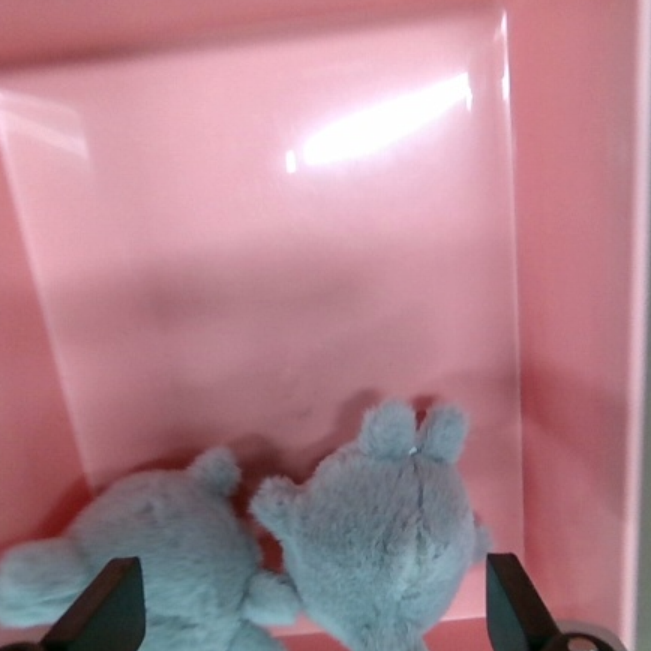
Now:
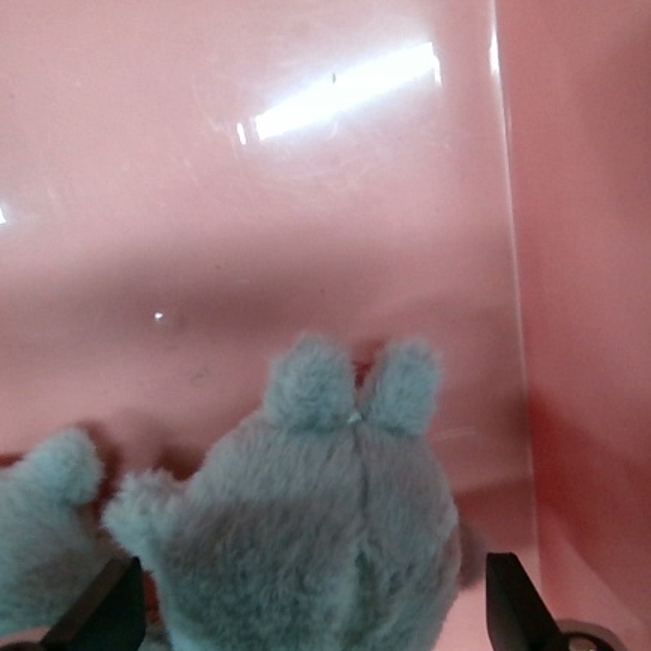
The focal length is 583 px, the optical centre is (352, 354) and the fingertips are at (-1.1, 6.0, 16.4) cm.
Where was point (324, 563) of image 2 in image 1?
[398, 538]
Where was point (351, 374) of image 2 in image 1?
[414, 425]
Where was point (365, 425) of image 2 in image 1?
[419, 455]
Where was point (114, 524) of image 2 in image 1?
[258, 510]
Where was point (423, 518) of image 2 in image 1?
[454, 515]
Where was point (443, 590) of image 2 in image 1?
[463, 560]
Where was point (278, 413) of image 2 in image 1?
[369, 447]
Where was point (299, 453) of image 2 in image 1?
[382, 472]
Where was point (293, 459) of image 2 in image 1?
[379, 476]
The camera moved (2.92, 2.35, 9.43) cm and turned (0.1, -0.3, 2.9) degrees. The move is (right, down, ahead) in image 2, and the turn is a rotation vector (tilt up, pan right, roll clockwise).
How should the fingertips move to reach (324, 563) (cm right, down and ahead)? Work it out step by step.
Same point in image 1: (398, 538)
Lens distortion: small
Corrected for the turn = (398, 538) rotated by (-0.1, 0.3, -2.9) degrees = (410, 537)
Shift in x = 410 − 324 = 86 px
Pixels from centre = 410 − 352 = 58 px
Depth = (focal length × move right − pixels from centre × move ahead) / shift = (583 × 2.92 − 58 × 9.43) / 86 = (1702.36 − 546.94) / 86 = 1155.42 / 86 = 13.4 cm
Right of the camera = (x − centre x) × depth / focal length = (324 − 352) × 13.4 / 583 = -0.6 cm
Down from the camera = (y − centre y) × depth / focal length = (563 − 354) × 13.4 / 583 = 4.8 cm
From the fingertips = (right, down, depth) − fingertips = (-0.6, 4.8, 13.4) − (-1.1, 6.0, 16.4) = (0.5, -1.2, -3.0) cm
If I closed now, would that point be between the fingertips? maybe
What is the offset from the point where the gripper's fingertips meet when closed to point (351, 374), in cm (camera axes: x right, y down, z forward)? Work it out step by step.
Same point in image 1: (414, 425)
Lens distortion: small
Corrected for the turn = (414, 425) rotated by (-0.1, 0.3, -2.9) degrees = (421, 423)
Shift in x = 421 − 351 = 70 px
Pixels from centre = 421 − 352 = 69 px
Depth = (focal length × move right − pixels from centre × move ahead) / shift = (583 × 2.92 − 69 × 9.43) / 70 = (1702.36 − 650.67) / 70 = 1051.69 / 70 = 15.0 cm
Right of the camera = (x − centre x) × depth / focal length = (351 − 352) × 15.0 / 583 = 0.0 cm
Down from the camera = (y − centre y) × depth / focal length = (374 − 354) × 15.0 / 583 = 0.5 cm
From the fingertips = (right, down, depth) − fingertips = (0.0, 0.5, 15.0) − (-1.1, 6.0, 16.4) = (1.1, -5.5, -1.4) cm
If I closed now, would that point be between the fingertips? no
